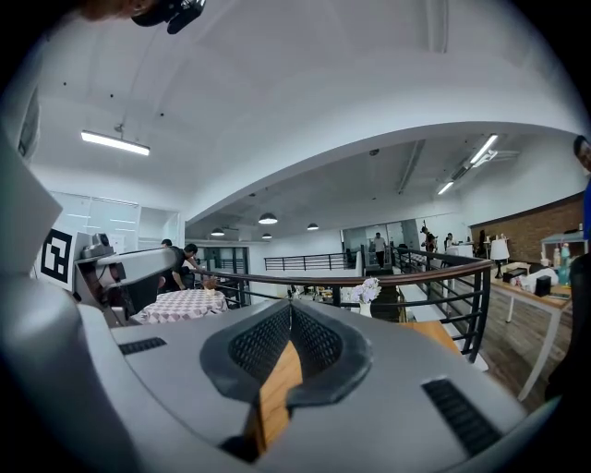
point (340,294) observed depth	1.11 m
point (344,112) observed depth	1.12 m
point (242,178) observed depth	1.82 m
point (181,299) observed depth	1.32 m
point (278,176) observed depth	1.58 m
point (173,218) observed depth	2.94 m
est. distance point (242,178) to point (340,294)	1.84 m
